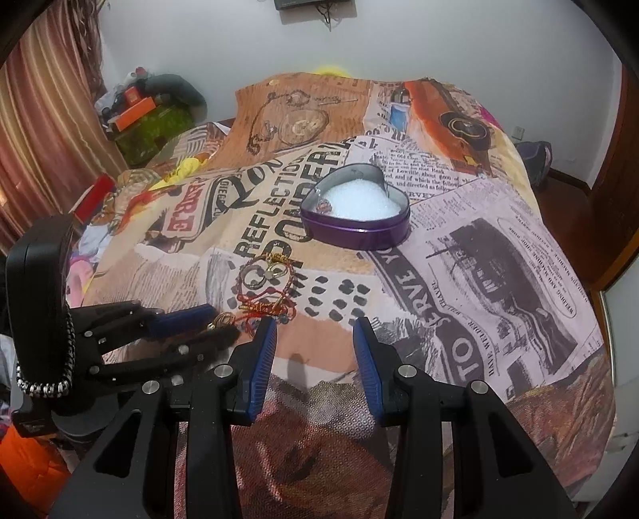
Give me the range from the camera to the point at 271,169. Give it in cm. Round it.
The depth of the point at 271,169 is 37 centimetres.
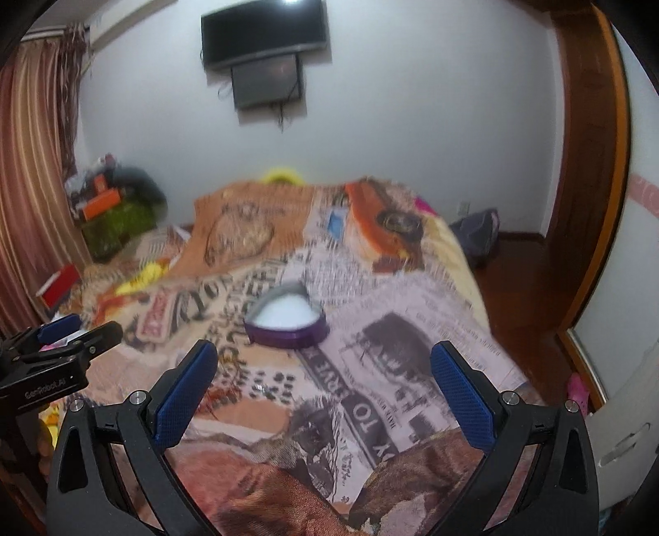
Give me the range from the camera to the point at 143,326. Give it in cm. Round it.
The depth of the point at 143,326 is 34 centimetres.
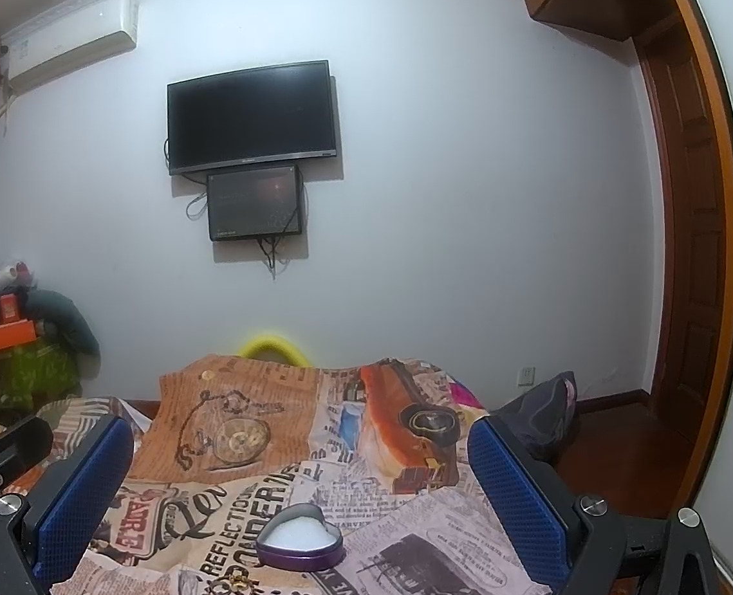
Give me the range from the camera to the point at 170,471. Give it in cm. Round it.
The depth of the point at 170,471 is 67 centimetres.
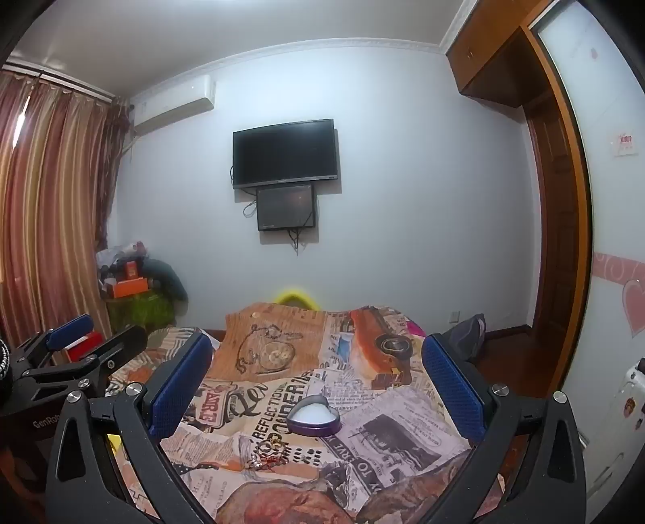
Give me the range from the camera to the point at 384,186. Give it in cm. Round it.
The depth of the point at 384,186 is 156 centimetres.
